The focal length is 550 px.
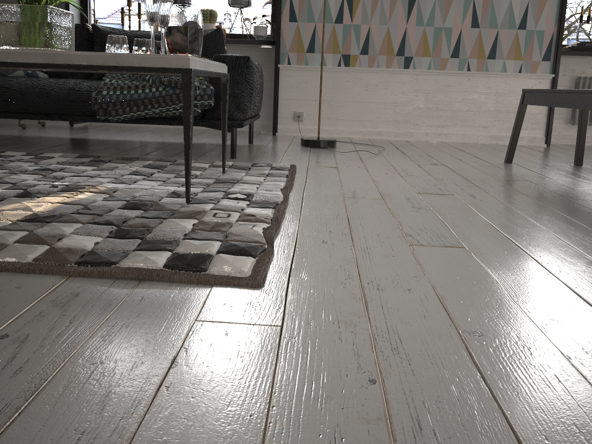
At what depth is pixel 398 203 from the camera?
82.0 inches

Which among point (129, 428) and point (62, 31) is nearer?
point (129, 428)

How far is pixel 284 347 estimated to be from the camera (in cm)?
91

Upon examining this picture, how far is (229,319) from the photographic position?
3.33ft

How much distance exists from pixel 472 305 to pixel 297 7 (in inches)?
152

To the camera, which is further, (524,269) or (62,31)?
(62,31)

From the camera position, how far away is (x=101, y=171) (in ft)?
7.99

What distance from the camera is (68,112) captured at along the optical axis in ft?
9.97

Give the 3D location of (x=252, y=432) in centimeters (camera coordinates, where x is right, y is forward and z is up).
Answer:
(-5, 70, -26)

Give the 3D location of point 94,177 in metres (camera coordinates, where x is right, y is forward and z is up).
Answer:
(-0.84, 2.28, 0.19)

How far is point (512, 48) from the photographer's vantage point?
4443 millimetres

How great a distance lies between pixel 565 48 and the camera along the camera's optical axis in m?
4.49

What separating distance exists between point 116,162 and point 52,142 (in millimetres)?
1121

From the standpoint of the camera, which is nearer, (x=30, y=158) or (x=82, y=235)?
(x=82, y=235)

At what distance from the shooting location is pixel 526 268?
1376 mm

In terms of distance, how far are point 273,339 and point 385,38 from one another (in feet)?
13.1

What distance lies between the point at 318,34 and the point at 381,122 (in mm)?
912

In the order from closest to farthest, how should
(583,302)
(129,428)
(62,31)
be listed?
(129,428)
(583,302)
(62,31)

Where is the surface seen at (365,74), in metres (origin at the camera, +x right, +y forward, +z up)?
(0.58, 4.54, 1.24)

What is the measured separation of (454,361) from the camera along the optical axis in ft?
2.94

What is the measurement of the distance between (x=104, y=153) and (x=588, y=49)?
3879 millimetres

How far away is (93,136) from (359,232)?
2942 mm

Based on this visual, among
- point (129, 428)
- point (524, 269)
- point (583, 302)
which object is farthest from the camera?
point (524, 269)
